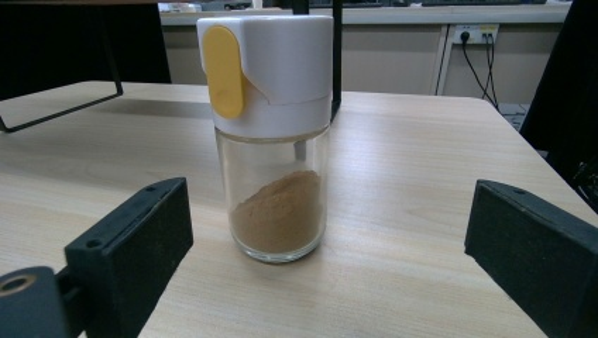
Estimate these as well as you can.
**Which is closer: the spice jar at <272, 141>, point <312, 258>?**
The spice jar at <272, 141> and point <312, 258> differ in depth, and the closer of them is the spice jar at <272, 141>.

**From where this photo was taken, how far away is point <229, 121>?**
From the lens, point <229, 121> is about 5.4 inches away.

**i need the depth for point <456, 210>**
By my estimate, point <456, 210> is 9.2 inches from the camera.

